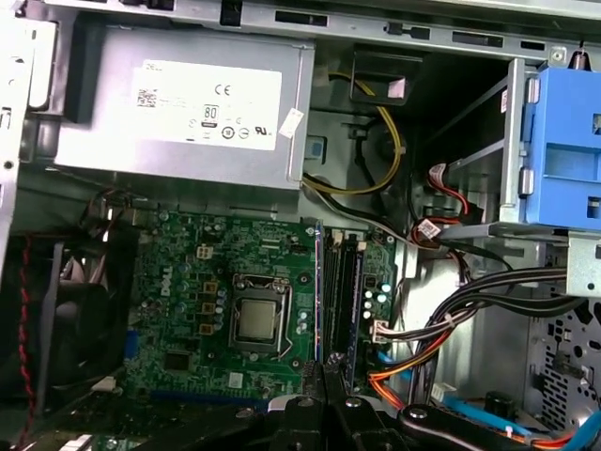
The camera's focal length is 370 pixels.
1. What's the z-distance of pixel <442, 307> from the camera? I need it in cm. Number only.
29.1
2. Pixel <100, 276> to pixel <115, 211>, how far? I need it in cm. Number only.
5.7
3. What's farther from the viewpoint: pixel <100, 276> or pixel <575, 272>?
pixel <100, 276>
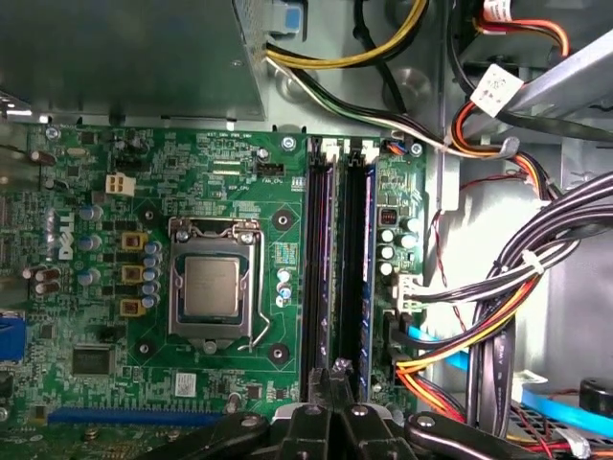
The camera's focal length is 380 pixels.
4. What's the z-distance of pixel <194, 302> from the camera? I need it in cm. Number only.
20.7
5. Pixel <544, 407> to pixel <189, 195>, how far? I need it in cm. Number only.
21.1
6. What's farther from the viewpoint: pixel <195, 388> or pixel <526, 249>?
pixel <195, 388>
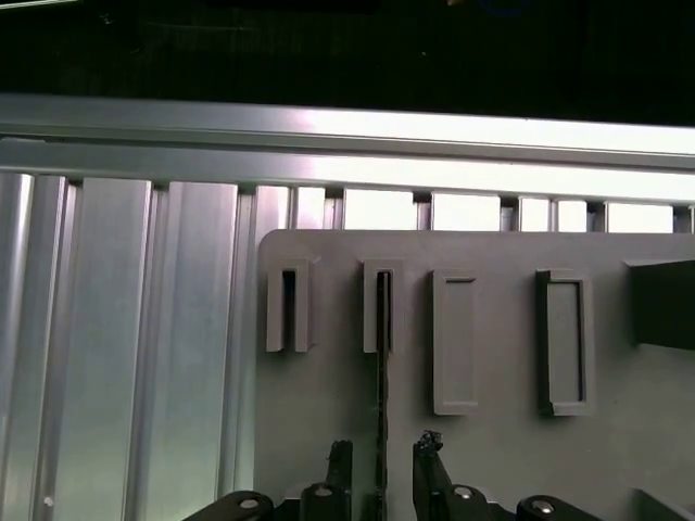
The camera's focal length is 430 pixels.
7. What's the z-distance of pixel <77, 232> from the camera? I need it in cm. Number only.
19.1
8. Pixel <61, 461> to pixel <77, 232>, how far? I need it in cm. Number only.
10.0
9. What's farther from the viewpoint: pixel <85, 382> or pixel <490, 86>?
pixel <490, 86>
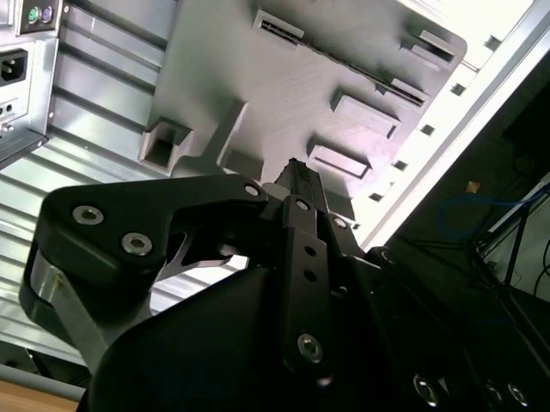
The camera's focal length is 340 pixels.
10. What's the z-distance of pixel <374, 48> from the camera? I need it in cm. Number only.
26.5
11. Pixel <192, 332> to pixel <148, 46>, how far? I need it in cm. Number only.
27.6
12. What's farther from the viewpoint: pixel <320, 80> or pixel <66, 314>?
pixel <320, 80>
